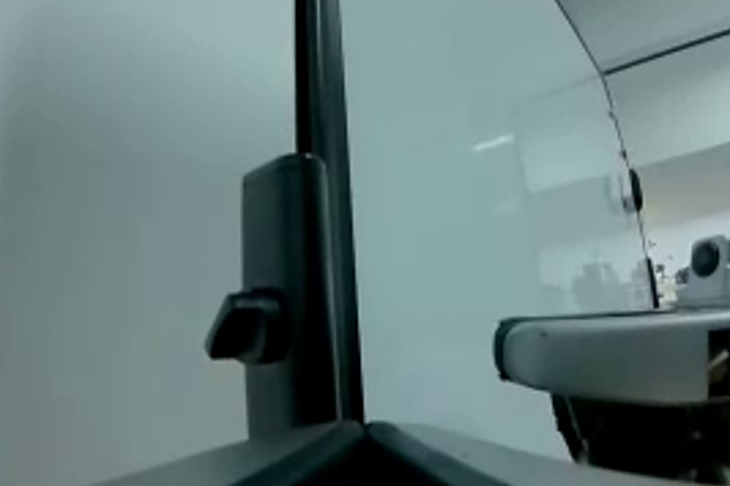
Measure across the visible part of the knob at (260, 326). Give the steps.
True size ≈ 2.4 cm
Edges: (211, 326), (288, 326)
Size in pixels = 288 - 211 = 77 px
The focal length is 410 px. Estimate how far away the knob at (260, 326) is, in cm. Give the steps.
Distance from the camera = focal length * true size / size in pixels = 410 * 2.4 / 77 = 12.8 cm
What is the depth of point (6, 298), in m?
0.299
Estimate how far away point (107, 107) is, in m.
0.403
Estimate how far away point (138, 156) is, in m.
0.420
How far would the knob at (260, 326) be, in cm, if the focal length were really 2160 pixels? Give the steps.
Distance from the camera = focal length * true size / size in pixels = 2160 * 2.4 / 77 = 67.3 cm
